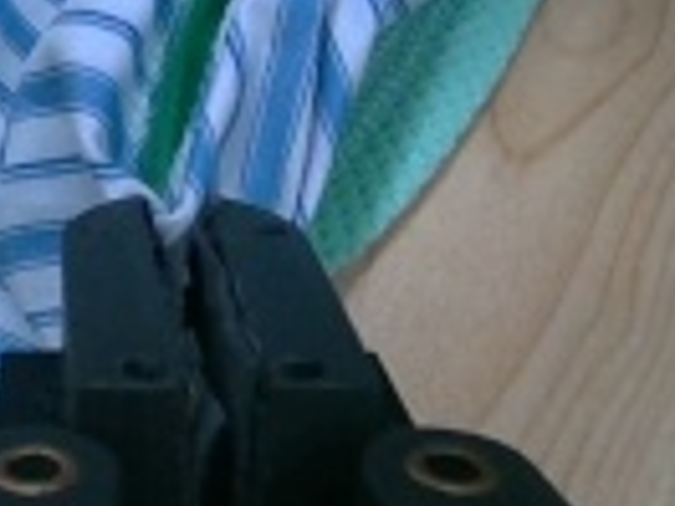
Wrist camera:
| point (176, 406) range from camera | 7.8 centimetres. |
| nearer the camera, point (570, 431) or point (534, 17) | Point (570, 431). |
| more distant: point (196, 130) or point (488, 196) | Point (488, 196). |
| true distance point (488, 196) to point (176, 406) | 8.6 centimetres. |
